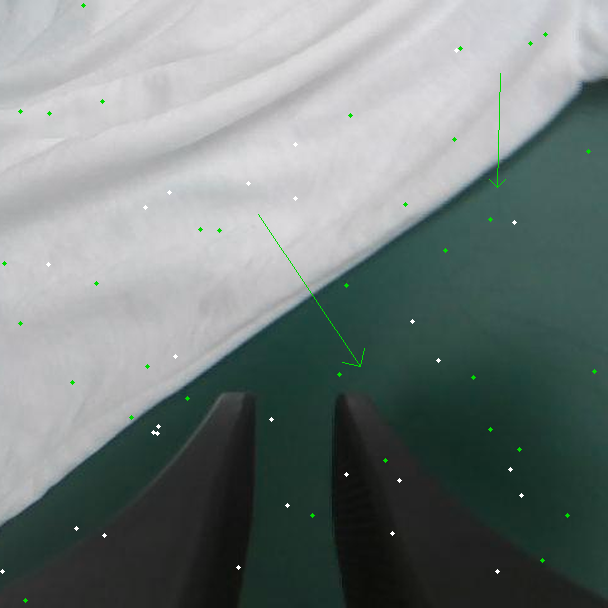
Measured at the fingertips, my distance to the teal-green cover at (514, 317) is four inches.
